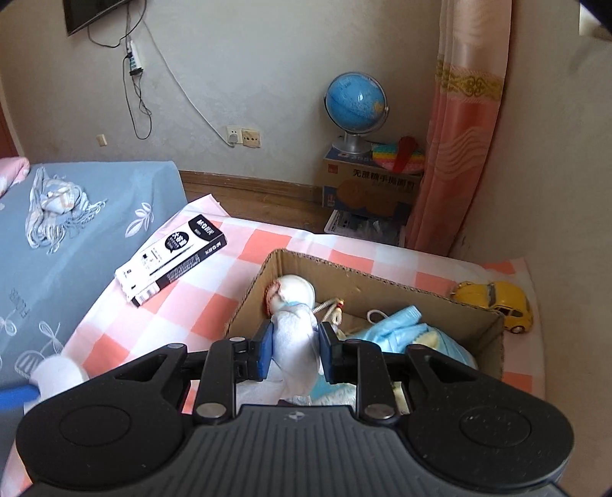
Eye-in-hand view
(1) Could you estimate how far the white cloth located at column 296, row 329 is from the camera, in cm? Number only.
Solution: 13.1
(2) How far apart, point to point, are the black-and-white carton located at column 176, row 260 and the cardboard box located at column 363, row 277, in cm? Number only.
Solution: 23.3
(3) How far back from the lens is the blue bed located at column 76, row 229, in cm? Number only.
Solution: 56.4
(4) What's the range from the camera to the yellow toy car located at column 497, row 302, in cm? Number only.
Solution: 25.2
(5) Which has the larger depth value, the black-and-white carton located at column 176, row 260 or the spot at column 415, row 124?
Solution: spot at column 415, row 124
